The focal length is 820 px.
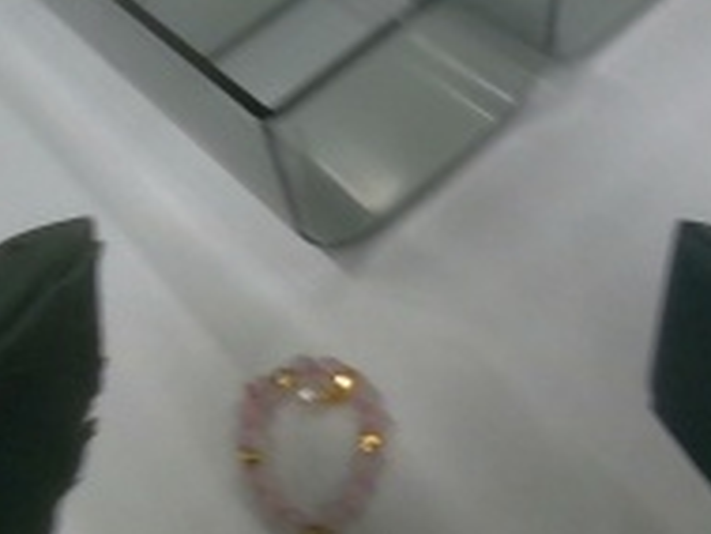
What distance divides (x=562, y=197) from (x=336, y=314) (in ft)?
0.153

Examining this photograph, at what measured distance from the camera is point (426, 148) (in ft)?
0.508

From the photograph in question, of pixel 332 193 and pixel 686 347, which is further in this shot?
pixel 332 193

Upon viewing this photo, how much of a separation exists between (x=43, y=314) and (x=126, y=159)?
0.345 feet

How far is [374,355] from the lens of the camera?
141mm

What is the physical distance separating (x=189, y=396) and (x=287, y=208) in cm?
3.7

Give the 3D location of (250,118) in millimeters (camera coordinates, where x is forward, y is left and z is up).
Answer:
(113, 15, 21)

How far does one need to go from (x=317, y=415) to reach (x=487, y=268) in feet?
0.130

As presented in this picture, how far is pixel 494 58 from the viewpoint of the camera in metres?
0.153

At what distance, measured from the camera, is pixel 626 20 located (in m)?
0.172

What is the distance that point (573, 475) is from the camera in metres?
0.128

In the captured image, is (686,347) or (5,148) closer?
(686,347)

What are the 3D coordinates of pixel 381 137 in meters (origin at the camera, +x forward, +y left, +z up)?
(0.155, -0.005, 0.025)

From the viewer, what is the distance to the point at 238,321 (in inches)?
5.82

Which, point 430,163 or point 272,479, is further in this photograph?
point 430,163

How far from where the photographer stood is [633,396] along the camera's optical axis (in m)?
0.133

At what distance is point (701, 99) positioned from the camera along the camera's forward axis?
0.526 feet
